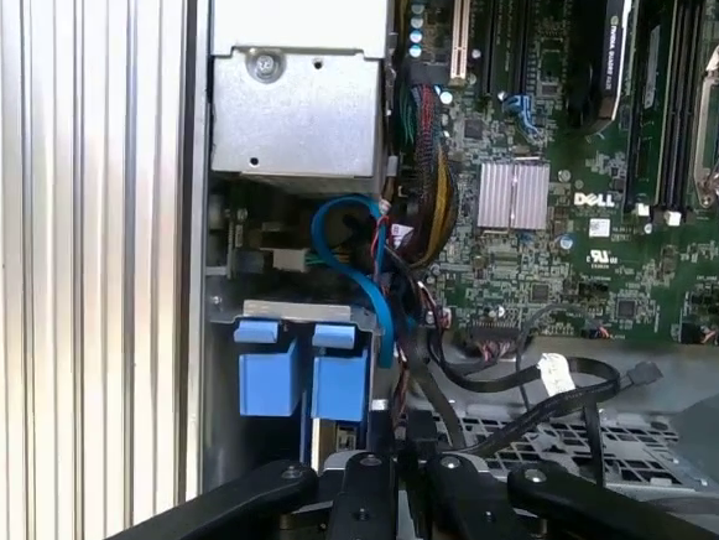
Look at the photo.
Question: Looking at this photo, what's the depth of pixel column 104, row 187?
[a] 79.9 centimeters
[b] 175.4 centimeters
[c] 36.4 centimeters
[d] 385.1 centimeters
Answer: c

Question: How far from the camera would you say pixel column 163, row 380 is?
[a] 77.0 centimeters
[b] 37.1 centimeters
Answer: b

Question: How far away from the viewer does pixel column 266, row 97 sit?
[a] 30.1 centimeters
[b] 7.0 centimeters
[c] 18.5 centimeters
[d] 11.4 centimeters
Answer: c

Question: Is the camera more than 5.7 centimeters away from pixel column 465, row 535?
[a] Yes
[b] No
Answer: a

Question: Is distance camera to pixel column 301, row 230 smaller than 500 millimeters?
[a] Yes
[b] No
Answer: a

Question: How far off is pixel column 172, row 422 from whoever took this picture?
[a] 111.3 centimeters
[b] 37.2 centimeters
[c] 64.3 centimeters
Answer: b

